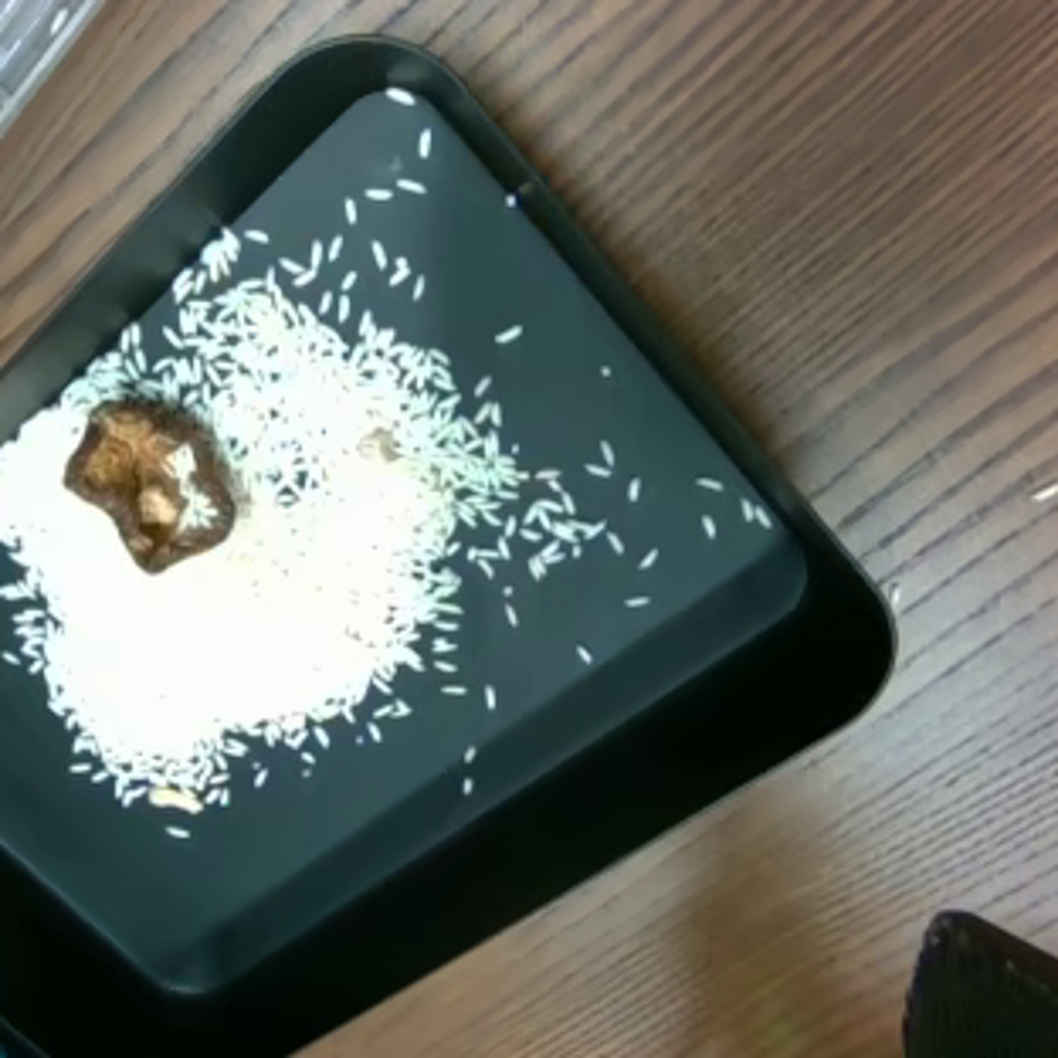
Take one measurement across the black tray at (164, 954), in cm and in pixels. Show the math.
Physical size ≈ 19.7 cm
Edges: (23, 351), (506, 925)
Apparent size = √((506 − 23)² + (925 − 351)²) = 750 px
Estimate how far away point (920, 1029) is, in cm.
9.4
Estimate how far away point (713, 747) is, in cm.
27.8
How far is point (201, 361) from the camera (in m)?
0.276
